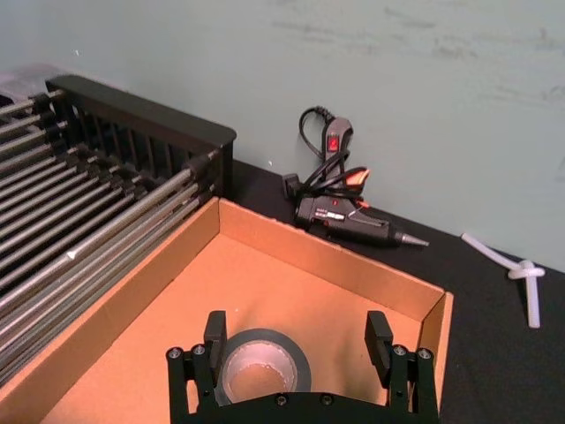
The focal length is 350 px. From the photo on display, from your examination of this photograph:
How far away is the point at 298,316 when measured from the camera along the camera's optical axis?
0.857 feet

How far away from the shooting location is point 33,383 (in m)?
0.180

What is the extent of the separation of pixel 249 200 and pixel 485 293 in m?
0.235

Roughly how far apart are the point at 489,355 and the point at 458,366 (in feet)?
0.094

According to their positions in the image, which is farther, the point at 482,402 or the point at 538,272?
the point at 538,272

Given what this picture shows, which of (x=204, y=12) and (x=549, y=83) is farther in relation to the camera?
(x=204, y=12)

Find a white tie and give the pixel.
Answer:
(523, 273)

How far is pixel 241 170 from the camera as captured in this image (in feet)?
1.343

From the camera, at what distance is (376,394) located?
222 mm

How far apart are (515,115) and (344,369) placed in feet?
0.752

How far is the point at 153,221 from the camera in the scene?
0.240 m

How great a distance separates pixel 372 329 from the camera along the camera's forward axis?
0.563 feet

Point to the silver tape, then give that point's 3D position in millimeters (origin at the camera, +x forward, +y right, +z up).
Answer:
[261,372], at (226, -15, -101)

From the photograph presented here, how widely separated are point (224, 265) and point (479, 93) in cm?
24.5

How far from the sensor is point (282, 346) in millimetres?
210

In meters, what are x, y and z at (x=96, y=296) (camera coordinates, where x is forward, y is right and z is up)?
(0.216, -0.118, -0.049)

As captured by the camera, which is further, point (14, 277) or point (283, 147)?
point (283, 147)

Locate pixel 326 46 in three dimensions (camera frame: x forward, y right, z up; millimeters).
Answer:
(301, 36, 149)

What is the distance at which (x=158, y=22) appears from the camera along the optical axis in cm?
36.6
